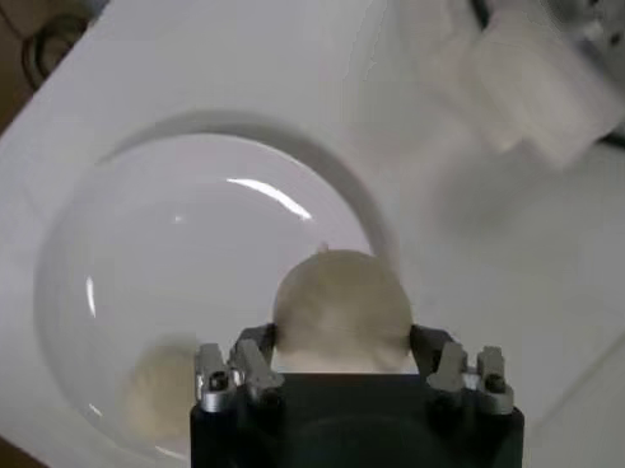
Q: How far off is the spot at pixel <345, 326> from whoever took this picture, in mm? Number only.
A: 221
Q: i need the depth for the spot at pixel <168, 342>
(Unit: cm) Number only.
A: 41.0
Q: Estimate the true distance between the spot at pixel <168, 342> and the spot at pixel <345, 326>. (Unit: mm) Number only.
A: 253
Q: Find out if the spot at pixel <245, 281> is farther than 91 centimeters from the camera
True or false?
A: False
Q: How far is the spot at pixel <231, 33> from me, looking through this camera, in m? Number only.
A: 0.370
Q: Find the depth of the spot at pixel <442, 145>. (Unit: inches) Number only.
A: 15.6
